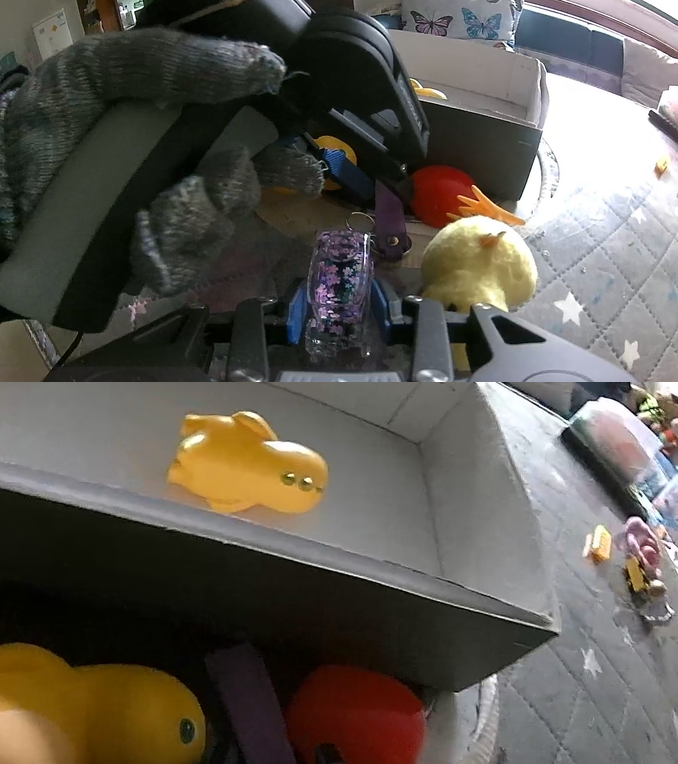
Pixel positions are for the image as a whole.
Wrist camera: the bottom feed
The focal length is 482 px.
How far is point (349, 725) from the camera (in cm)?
17.5
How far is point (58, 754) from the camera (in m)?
0.115
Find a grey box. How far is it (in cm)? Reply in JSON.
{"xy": [182, 564], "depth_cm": 14.1}
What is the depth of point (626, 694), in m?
0.291
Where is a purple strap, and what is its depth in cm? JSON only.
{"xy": [264, 733], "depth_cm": 17.5}
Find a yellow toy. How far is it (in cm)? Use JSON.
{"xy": [246, 469], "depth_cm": 19.2}
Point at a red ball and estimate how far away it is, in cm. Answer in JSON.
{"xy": [357, 720], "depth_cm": 17.6}
